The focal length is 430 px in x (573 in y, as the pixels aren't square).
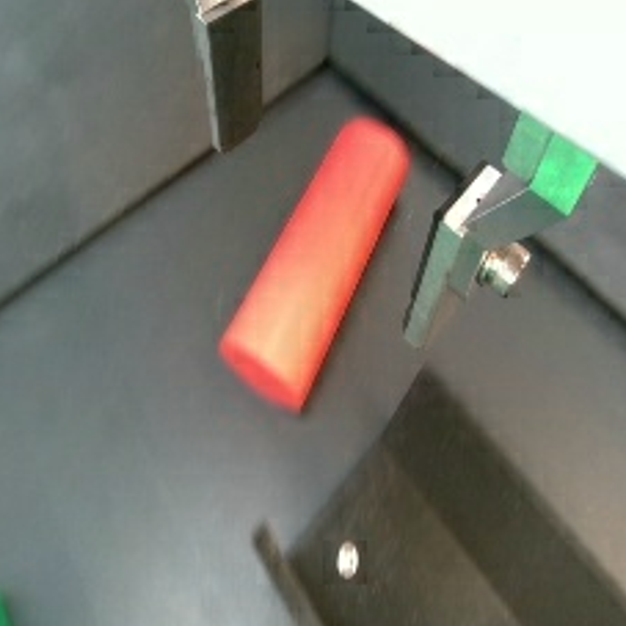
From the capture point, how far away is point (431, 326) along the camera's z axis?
0.133 m

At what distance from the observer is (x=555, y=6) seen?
61mm

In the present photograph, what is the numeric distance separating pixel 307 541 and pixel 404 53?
0.891 ft

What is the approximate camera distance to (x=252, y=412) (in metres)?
0.248

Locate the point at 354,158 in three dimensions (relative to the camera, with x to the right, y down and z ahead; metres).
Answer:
(0.026, -0.074, 0.277)

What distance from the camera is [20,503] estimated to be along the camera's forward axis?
227 mm

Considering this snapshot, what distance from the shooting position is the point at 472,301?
277 mm

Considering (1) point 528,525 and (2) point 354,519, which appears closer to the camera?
(1) point 528,525

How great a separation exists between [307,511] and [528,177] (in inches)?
6.70

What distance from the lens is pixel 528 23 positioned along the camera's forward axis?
0.065 metres

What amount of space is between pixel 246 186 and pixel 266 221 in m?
0.031

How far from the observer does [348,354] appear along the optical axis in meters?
0.263

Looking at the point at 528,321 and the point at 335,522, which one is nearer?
the point at 335,522

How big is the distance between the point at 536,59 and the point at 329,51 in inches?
13.10

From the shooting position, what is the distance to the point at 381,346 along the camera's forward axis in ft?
0.868

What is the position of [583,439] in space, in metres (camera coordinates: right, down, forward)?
(0.147, 0.052, 0.241)

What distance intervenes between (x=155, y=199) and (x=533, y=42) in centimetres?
29.2

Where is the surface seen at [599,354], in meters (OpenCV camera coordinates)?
(0.169, 0.018, 0.261)

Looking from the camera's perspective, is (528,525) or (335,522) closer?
(528,525)

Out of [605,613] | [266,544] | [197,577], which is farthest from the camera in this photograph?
[197,577]

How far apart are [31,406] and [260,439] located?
13.9 centimetres

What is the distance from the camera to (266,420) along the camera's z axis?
9.68 inches

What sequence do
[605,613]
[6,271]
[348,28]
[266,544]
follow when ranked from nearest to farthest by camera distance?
[266,544]
[605,613]
[6,271]
[348,28]
